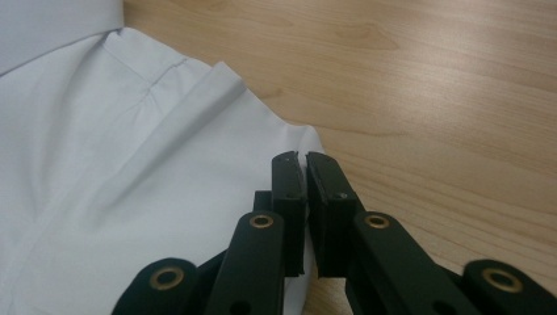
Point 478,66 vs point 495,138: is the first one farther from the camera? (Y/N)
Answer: Y
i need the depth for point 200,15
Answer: Around 7.8 inches
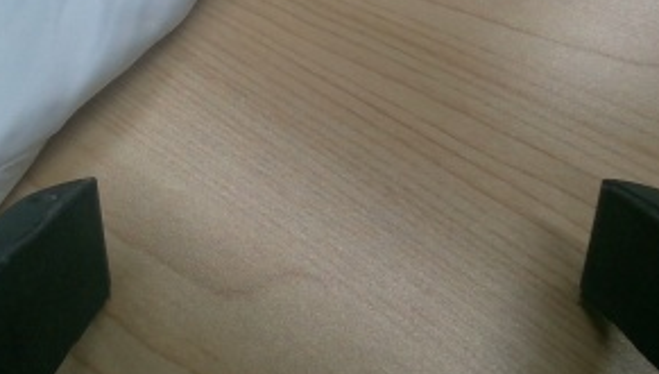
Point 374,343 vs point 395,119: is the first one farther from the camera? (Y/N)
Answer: N
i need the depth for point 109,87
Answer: Around 4.5 inches
